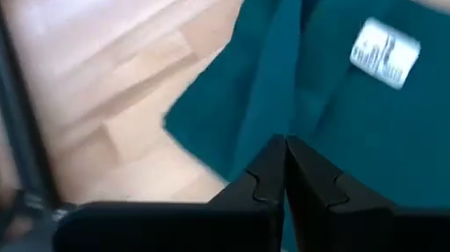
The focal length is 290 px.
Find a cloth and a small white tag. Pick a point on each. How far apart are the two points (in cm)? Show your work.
Cloth: at (406, 136), depth ≈ 22.3 cm
Small white tag: at (385, 52), depth ≈ 23.7 cm
Difference in the image plane ≈ 7.0 cm
Depth difference = 23.7 − 22.3 = 1.4 cm
Straight-line distance = √(difference in the image plane² + depth difference²) = √(7.0² + 1.4²) = 7.1 cm
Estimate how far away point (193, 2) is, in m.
0.300
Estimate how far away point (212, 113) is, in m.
0.252
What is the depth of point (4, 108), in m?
0.271
